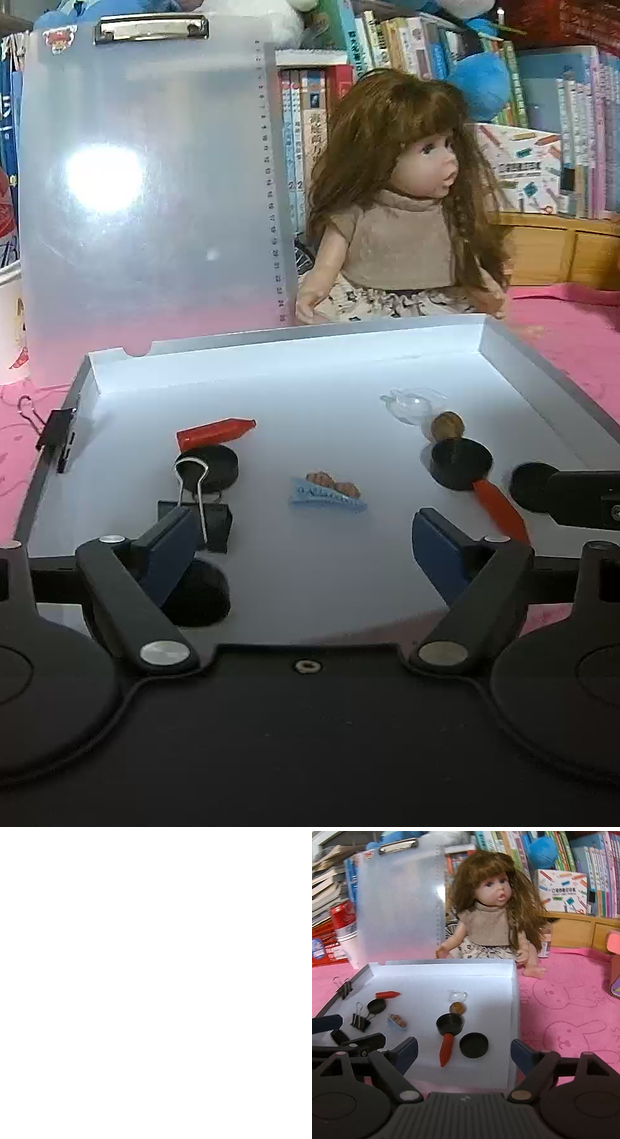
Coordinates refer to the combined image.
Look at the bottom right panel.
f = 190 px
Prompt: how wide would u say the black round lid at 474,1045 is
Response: About 34 mm.

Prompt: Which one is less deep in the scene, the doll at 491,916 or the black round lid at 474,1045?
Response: The black round lid.

